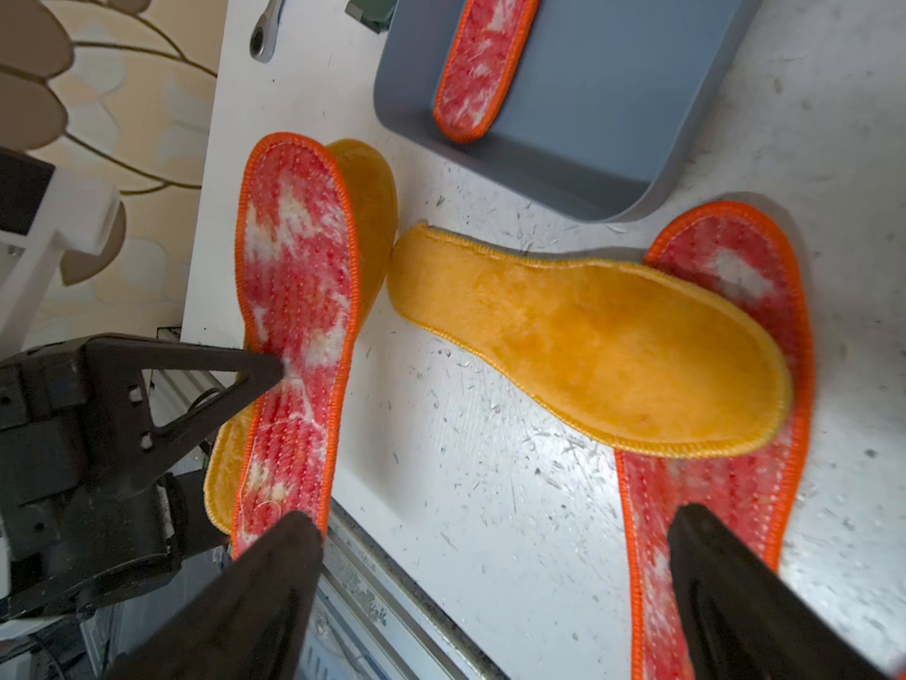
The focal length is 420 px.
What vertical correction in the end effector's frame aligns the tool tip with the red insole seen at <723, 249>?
up by 2.7 centimetres
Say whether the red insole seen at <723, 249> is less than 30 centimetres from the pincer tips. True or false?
true
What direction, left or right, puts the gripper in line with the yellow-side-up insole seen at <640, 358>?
right
